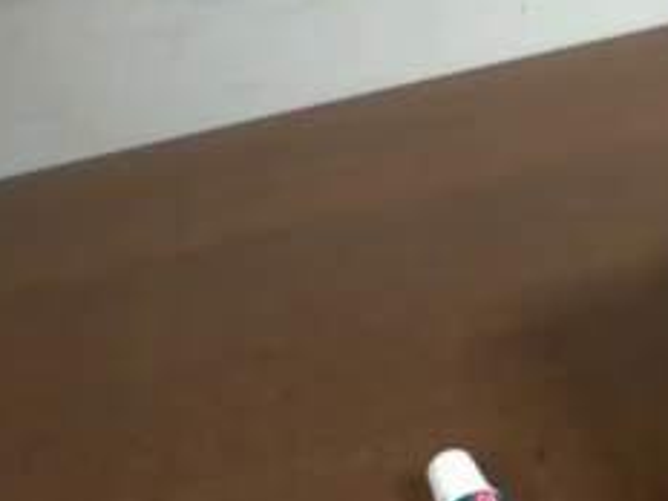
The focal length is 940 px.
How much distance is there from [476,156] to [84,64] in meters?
0.253

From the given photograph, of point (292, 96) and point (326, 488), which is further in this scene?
point (292, 96)

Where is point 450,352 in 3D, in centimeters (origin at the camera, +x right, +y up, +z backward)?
(4.8, -4.1, -38.0)

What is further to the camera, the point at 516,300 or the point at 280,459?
the point at 516,300

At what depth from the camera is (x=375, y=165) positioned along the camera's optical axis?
20.82 inches

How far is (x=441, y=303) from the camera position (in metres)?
0.407

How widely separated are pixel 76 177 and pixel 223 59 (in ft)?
0.390

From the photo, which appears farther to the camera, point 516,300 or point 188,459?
point 516,300

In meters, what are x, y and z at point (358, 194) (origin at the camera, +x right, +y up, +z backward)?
(0.014, 0.031, -0.504)

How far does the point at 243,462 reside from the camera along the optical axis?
1.162ft

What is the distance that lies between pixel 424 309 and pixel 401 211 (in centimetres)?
8.6

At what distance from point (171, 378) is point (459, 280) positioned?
0.435 feet

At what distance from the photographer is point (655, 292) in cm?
38.2

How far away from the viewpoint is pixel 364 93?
61.2 centimetres

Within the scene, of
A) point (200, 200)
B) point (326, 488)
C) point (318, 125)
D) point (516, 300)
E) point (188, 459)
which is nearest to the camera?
point (326, 488)

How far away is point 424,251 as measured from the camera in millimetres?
445

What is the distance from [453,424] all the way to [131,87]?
34.7 centimetres

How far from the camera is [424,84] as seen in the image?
23.87 inches

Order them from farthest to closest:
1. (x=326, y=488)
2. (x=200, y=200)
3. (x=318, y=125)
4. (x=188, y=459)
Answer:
(x=318, y=125)
(x=200, y=200)
(x=188, y=459)
(x=326, y=488)

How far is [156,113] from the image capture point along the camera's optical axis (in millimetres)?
607

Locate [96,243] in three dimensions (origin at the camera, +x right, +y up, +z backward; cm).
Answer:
(-12.9, 0.4, -52.0)

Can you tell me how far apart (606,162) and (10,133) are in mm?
372

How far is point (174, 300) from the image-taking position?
17.95 inches
